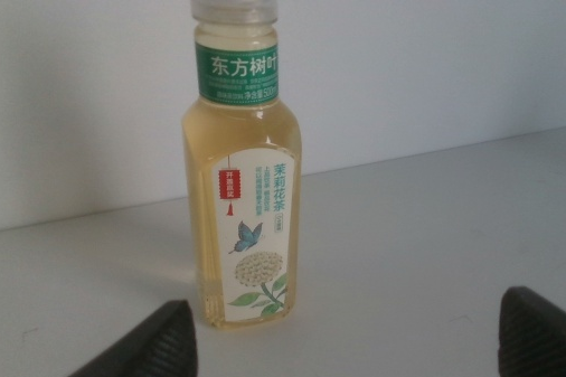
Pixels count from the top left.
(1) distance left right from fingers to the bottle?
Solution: left 51mm
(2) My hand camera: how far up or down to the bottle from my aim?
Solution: up 11mm
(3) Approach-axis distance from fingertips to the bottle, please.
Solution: approximately 152mm
